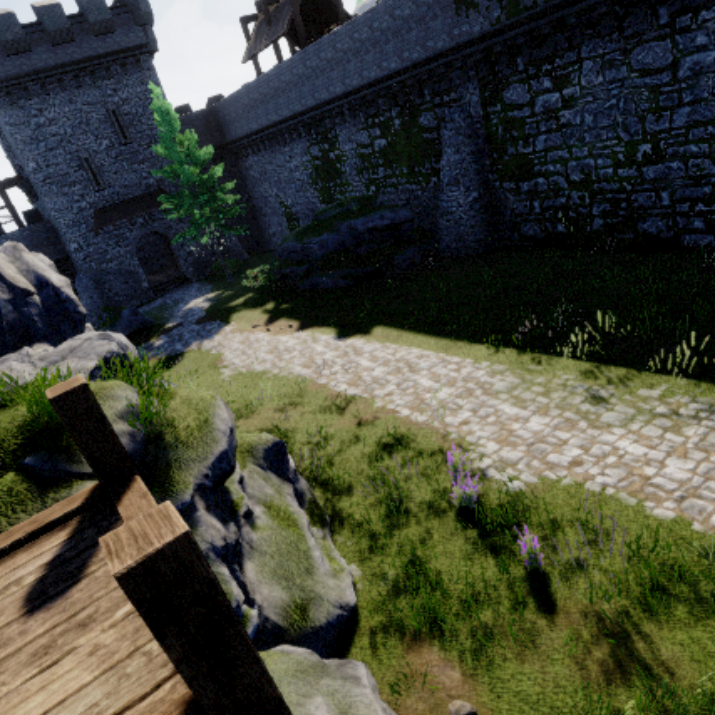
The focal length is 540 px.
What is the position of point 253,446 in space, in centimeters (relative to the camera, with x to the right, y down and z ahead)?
(-191, 166, 958)

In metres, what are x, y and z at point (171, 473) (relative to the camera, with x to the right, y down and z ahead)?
(-2.36, 1.49, 6.56)

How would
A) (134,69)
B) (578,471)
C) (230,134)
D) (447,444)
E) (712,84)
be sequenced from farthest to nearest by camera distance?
(230,134)
(134,69)
(712,84)
(447,444)
(578,471)

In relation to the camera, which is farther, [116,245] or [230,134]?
[230,134]

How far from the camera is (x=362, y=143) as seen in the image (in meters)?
29.6

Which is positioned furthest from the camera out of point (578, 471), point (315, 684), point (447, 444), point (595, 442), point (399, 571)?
point (447, 444)

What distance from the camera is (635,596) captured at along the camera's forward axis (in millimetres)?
6788

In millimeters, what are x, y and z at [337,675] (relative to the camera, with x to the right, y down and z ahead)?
(-224, 3514, 5523)

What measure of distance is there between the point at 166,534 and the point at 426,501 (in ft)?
25.6

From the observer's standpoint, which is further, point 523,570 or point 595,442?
point 595,442

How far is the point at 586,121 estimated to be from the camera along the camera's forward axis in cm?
1952

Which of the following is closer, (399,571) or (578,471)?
(399,571)

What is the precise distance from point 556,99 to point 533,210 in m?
4.00

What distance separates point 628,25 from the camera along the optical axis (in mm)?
17411

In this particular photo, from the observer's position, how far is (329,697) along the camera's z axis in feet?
17.1

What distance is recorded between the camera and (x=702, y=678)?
18.3ft

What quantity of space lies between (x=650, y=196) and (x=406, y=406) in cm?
1192

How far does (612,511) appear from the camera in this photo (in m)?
8.28

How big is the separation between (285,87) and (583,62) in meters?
18.5

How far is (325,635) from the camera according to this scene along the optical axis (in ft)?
22.7

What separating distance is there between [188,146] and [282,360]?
1830 cm

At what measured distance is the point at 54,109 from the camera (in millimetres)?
33537

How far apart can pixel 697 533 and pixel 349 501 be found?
563cm
